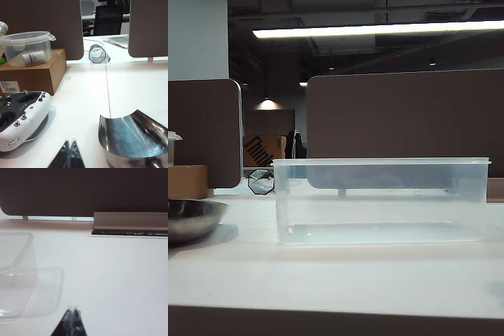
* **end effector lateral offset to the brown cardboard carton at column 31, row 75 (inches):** 6.1 left
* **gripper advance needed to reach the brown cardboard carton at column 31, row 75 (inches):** 14.1
